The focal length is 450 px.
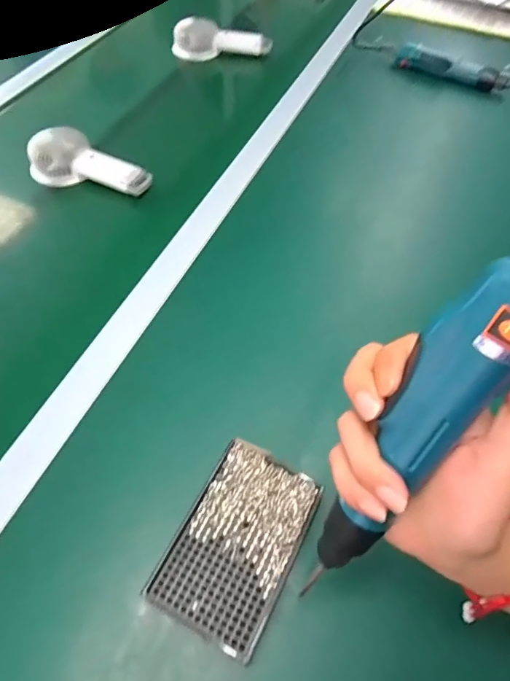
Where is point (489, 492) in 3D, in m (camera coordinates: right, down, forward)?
(0.112, 0.073, 0.217)

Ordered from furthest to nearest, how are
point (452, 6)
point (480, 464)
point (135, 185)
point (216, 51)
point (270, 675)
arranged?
point (452, 6) > point (216, 51) > point (135, 185) > point (270, 675) > point (480, 464)

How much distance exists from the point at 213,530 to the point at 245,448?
0.071m

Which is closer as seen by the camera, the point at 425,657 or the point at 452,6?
the point at 425,657

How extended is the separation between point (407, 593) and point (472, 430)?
187 mm

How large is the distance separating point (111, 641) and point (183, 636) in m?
0.099

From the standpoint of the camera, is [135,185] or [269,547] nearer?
[269,547]

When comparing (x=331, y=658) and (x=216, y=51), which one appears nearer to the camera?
(x=331, y=658)

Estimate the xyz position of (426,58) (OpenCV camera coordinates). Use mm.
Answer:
(305, -501, 808)

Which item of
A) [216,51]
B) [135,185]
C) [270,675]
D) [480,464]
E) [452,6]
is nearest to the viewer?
[480,464]

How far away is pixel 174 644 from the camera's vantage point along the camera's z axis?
1.082 ft

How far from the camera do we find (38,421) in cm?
40.8

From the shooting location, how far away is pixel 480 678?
1.077ft

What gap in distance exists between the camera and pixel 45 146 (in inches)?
24.48

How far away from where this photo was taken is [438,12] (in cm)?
103.1

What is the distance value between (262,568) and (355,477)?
0.154 meters

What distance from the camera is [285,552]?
350 millimetres

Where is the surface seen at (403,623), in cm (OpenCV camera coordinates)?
(11.2, 21.3, 34.3)

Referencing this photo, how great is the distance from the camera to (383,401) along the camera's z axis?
0.226 meters

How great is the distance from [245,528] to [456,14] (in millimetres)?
1182

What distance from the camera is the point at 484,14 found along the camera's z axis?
3.228ft

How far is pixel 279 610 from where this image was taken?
338 millimetres

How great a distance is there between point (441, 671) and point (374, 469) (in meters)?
0.217
